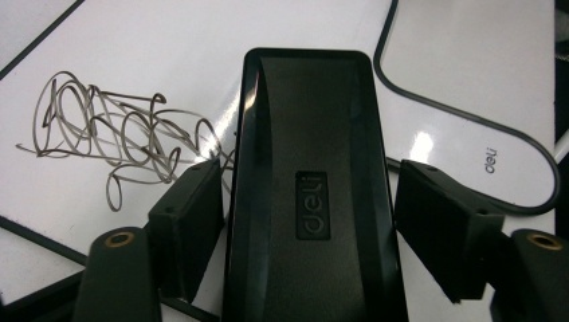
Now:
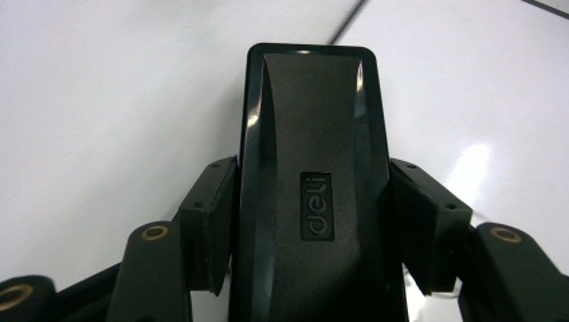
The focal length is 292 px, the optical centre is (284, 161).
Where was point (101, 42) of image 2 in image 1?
out of view
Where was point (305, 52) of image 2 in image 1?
moved
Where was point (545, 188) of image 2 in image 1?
hidden
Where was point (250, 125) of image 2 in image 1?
moved
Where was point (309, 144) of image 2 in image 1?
moved
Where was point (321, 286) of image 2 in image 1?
moved
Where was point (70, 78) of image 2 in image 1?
out of view
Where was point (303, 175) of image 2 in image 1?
moved
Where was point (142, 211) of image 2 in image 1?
out of view
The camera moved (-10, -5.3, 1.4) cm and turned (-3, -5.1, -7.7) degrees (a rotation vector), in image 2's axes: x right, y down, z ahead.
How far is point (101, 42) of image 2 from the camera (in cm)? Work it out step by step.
In image 1: out of view, so can't triangulate
Depth by eye: about 15.3 cm
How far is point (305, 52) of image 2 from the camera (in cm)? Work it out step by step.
In image 1: it moved, so can't triangulate
Depth by eye: about 9.5 cm
